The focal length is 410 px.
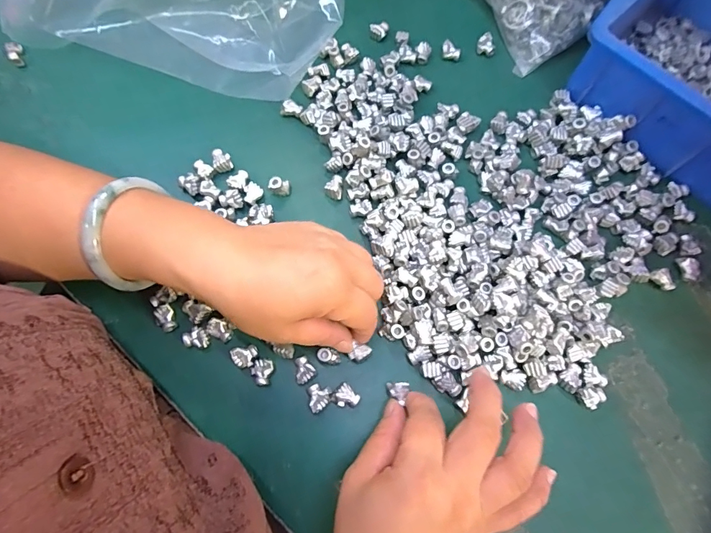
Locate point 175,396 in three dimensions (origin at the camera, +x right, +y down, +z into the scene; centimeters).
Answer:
(-12.1, 8.7, 27.2)

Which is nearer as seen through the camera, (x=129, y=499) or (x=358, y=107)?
(x=129, y=499)

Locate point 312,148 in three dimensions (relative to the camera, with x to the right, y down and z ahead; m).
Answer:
(-0.036, -0.100, 0.343)

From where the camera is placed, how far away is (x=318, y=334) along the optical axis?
0.25 metres

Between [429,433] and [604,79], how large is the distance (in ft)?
0.99

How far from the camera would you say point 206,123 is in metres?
0.35

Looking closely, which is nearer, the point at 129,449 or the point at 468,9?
the point at 129,449

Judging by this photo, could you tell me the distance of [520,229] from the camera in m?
0.32

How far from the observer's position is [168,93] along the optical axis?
0.35 meters

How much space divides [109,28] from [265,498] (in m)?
0.40

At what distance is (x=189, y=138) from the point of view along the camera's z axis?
13.62 inches

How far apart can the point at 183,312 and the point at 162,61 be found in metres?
0.23

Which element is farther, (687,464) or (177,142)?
(177,142)

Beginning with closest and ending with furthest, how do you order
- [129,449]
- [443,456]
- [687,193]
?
[129,449], [443,456], [687,193]

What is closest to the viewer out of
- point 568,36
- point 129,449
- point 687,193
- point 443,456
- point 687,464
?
point 129,449

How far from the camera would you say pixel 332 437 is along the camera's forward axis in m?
0.27

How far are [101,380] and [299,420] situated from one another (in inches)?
5.05

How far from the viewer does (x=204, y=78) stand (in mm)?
356

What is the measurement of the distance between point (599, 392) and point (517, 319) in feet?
0.24

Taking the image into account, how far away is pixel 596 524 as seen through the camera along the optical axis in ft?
0.84

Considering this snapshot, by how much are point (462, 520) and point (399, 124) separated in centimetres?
28.0

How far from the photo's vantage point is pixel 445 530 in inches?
8.05

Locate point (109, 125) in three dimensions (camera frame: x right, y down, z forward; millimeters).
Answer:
(-211, -120, 349)
